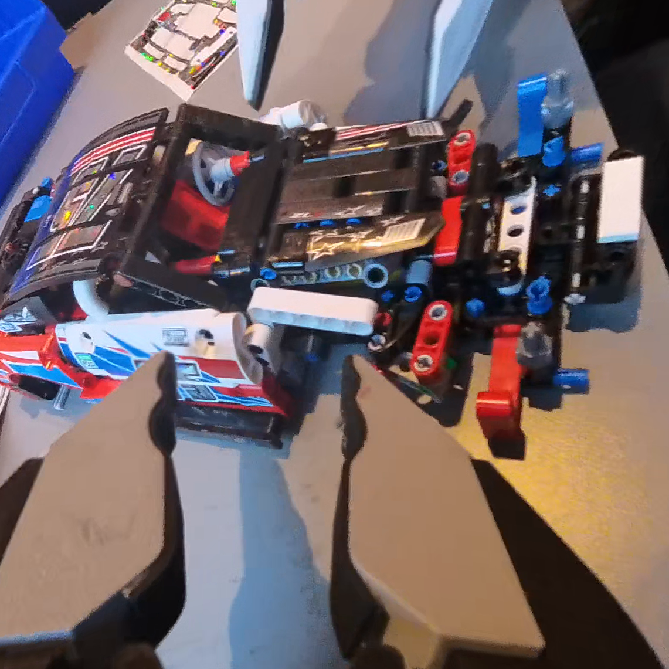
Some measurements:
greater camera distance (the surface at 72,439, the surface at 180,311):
surface at 180,311
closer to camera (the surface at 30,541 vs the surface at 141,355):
surface at 30,541
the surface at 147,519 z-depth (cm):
7.1
